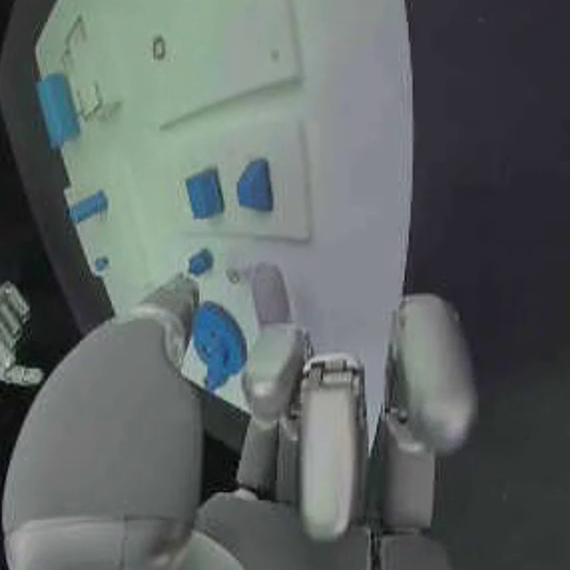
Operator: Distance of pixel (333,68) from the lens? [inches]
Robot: The depth is 4.6 inches.
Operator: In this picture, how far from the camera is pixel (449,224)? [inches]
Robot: I'd say 4.7 inches.
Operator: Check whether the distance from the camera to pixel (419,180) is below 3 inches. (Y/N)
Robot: N
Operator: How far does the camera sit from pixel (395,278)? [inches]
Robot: About 5.6 inches.
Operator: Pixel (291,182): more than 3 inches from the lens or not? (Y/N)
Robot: Y
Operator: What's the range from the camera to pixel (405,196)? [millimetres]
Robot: It's roughly 125 millimetres from the lens.
